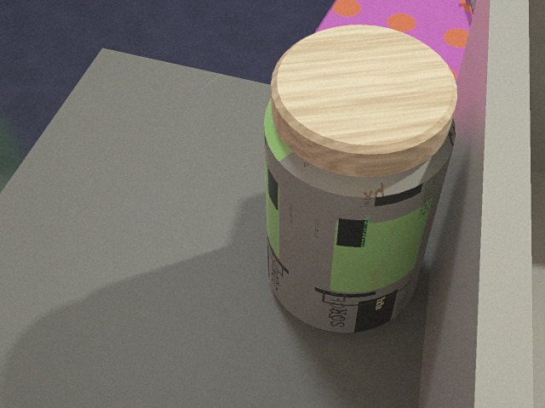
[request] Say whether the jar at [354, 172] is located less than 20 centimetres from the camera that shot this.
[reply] no
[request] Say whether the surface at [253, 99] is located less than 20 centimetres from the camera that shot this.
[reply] no
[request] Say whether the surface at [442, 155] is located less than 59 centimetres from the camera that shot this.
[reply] yes
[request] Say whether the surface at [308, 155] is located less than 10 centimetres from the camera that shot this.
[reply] no
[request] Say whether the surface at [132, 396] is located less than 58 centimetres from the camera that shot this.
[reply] yes
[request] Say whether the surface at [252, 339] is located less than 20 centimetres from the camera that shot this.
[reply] no
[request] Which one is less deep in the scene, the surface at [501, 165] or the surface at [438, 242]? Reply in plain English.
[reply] The surface at [501, 165], by the look of it.
